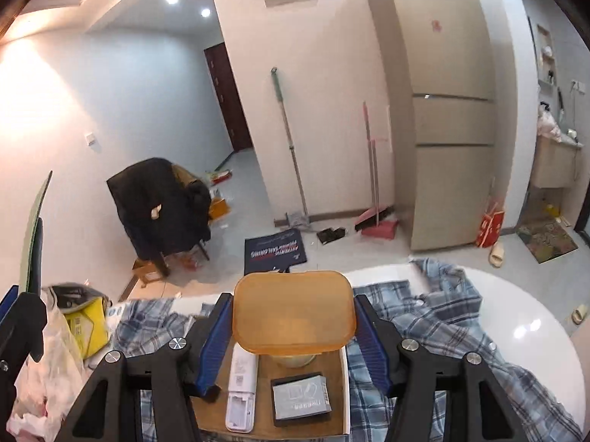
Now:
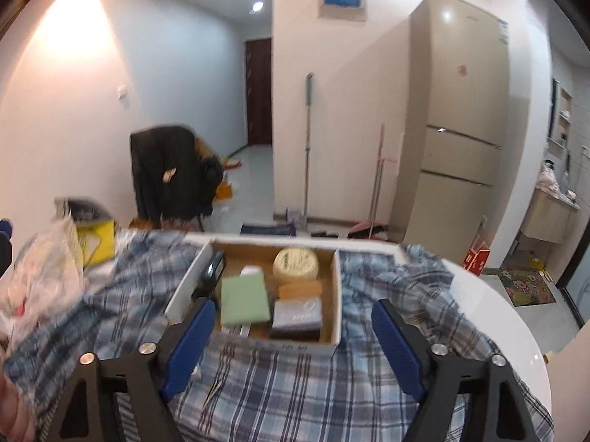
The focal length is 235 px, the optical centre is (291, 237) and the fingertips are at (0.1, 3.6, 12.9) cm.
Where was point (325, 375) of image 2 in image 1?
out of view
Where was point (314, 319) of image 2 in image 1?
[320, 406]
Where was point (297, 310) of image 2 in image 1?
[298, 397]
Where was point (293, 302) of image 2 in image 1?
[292, 387]
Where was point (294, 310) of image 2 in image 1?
[295, 398]
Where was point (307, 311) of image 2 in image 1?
[310, 398]
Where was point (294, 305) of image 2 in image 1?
[295, 391]
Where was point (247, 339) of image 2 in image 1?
[252, 432]
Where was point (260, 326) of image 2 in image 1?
[265, 412]
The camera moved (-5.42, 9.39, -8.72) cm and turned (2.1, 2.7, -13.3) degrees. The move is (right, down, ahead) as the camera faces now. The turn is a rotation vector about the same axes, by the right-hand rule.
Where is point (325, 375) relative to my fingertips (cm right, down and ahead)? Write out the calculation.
Same point in image 1: out of view, so can't triangulate
Estimated depth ≈ 26.1 cm
Right of the camera ≈ 4.3 cm
Down from the camera ≈ 17.5 cm
From the fingertips = (right, down, depth) − fingertips = (4.3, 17.5, 26.1) − (0.1, 3.6, 12.9) = (4.2, 13.9, 13.2) cm
Between the fingers? no
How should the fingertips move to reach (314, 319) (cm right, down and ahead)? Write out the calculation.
Same point in image 1: (320, 406)
Lens distortion: too large to triangulate
Estimated depth ≈ 29.3 cm
Right of the camera ≈ 3.1 cm
Down from the camera ≈ 10.6 cm
From the fingertips = (right, down, depth) − fingertips = (3.1, 10.6, 29.3) − (0.1, 3.6, 12.9) = (3.0, 7.0, 16.4) cm
Between the fingers? no
